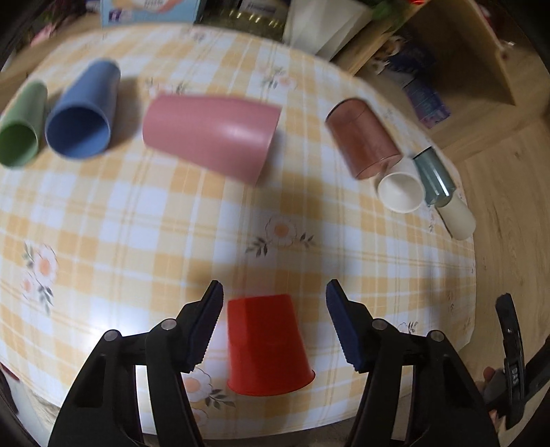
est. distance the surface at (304, 134) to the surface at (270, 264): 162 mm.
distance from camera to the surface at (304, 134): 240 mm.
camera-nearest of the surface at (271, 332) and the surface at (259, 164): The surface at (271, 332).
the surface at (152, 71) distance from lens: 185 mm.
